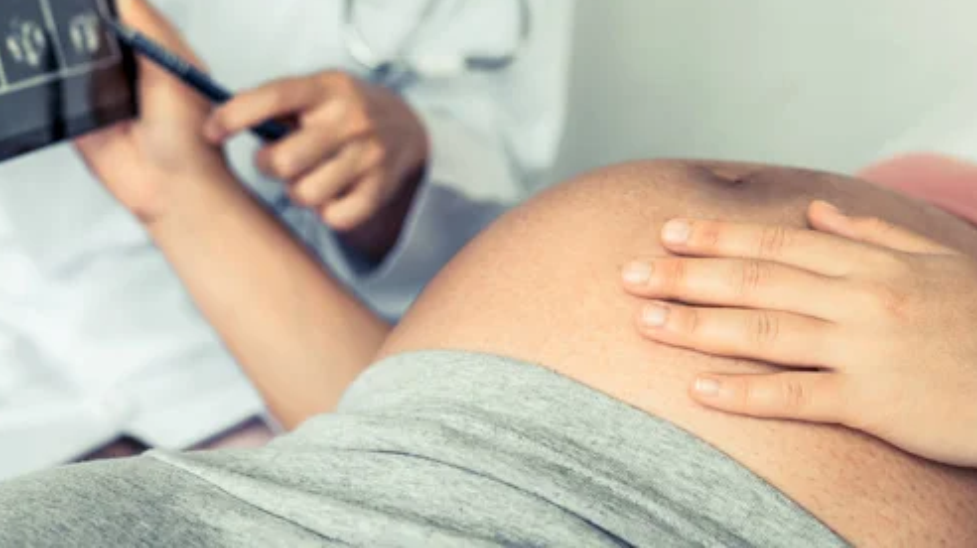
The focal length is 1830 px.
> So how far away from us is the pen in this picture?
957 millimetres
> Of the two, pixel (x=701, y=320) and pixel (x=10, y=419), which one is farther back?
pixel (x=10, y=419)
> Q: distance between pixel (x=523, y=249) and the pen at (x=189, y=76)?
209 millimetres
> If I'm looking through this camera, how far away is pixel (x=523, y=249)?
869 millimetres
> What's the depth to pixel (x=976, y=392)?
802 millimetres
